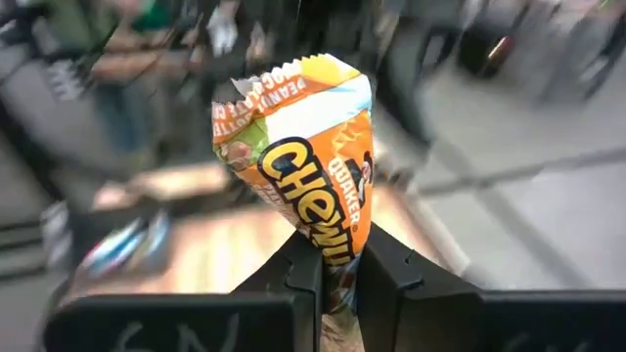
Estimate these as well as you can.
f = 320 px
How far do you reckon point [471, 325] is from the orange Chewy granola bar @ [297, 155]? 1.8 inches.
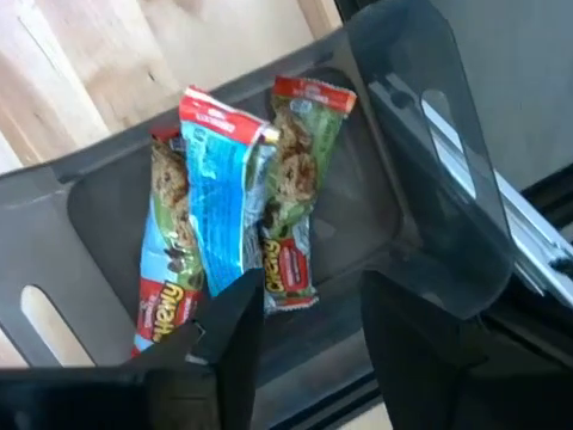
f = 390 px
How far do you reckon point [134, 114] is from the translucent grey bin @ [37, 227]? 2.9 inches.
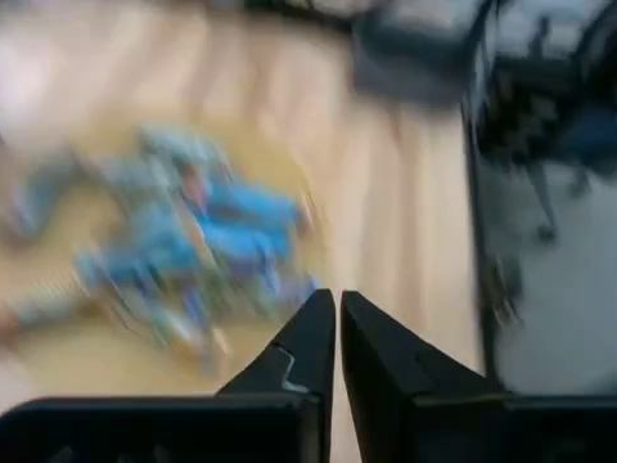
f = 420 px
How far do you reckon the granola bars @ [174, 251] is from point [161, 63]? 13.3 inches.
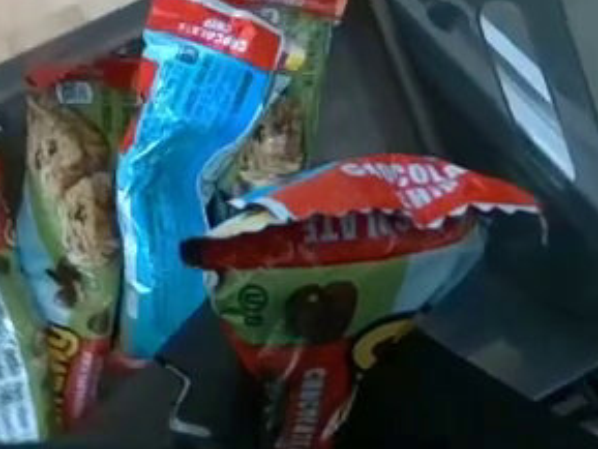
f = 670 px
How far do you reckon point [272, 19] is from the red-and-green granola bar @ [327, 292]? 4.8 inches.
